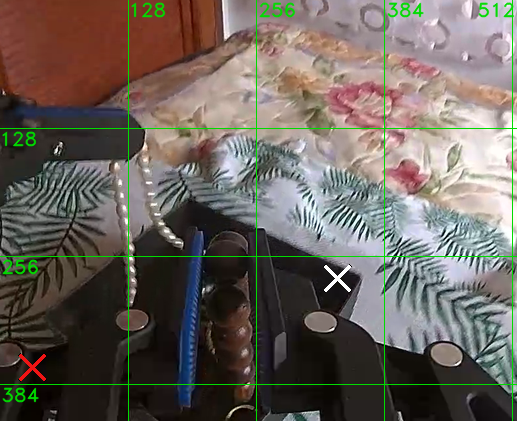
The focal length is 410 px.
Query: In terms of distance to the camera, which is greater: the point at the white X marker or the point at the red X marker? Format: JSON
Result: {"answer": "point at the white X marker"}
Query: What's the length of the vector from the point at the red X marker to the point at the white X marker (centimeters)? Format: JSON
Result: {"answer_cm": 17.7}
